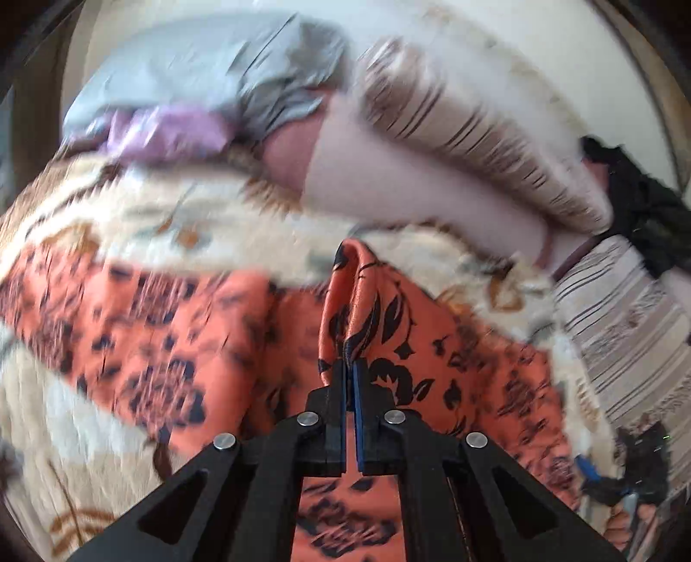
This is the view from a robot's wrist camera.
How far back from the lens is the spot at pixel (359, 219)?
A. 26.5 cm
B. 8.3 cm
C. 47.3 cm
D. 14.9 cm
C.
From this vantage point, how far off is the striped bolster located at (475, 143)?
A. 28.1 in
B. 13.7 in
B.
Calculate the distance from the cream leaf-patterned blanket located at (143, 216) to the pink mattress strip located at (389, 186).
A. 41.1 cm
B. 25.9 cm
A.
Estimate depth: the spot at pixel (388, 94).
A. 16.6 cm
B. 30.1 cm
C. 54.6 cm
B.
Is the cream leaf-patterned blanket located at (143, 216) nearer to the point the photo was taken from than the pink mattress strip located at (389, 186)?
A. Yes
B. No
A.
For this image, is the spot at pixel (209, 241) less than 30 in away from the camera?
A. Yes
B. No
A.
